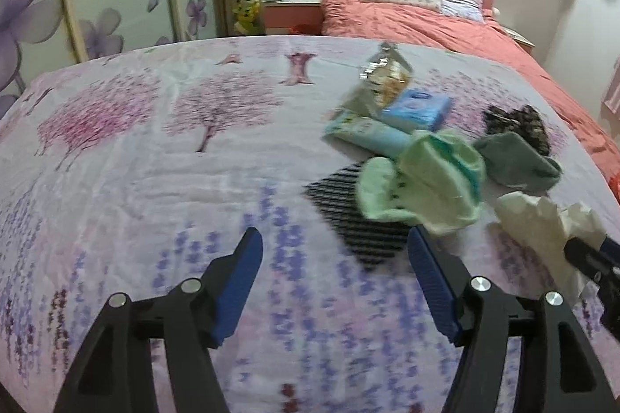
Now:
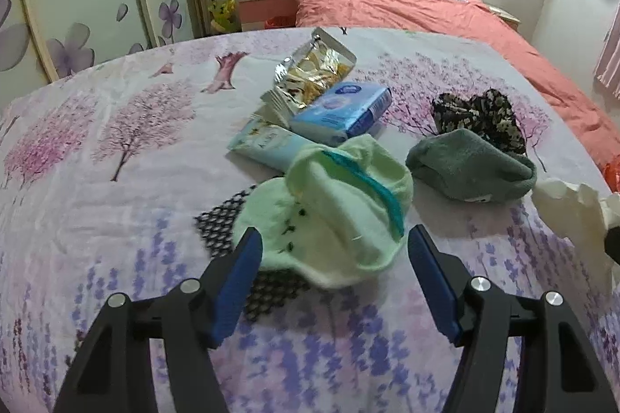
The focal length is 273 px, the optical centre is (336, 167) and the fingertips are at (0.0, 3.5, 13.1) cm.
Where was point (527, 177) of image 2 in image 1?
[553, 176]
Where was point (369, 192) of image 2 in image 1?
[460, 167]
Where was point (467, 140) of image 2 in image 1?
[515, 140]
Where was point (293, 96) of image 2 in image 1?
[375, 96]
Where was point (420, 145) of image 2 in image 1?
[481, 141]
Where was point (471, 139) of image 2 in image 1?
[518, 140]
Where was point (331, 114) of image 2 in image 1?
[415, 113]
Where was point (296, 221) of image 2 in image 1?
[398, 191]
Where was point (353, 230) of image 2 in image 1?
[456, 191]
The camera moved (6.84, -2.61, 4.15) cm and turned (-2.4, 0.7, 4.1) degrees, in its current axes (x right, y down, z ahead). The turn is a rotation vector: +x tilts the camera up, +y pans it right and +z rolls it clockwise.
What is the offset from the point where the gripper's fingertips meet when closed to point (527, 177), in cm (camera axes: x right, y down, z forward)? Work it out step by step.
Same point in image 1: (553, 176)
Lens distortion: too large to triangulate
Estimated depth ≈ 15.8 cm
Right of the camera ≈ 13.5 cm
Down from the camera ≈ 0.7 cm
Offset = (right, down, depth) - fingertips = (13.5, 0.7, 15.8) - (0.0, 3.5, 13.1) = (13.5, -2.8, 2.7) cm
Would closing now pinch that exact spot? no
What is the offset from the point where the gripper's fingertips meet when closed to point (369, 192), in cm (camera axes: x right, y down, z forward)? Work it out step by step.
Same point in image 1: (460, 167)
Lens distortion: too large to triangulate
Estimated depth ≈ 13.7 cm
Right of the camera = (x - centre x) · depth / focal length = (369 - 336) · 13.7 / 273 = 1.7 cm
Down from the camera = (y - centre y) · depth / focal length = (192 - 167) · 13.7 / 273 = 1.3 cm
Offset = (right, down, depth) - fingertips = (1.7, 1.3, 13.7) - (0.0, 3.5, 13.1) = (1.7, -2.2, 0.6) cm
Would closing now pinch that exact spot? no
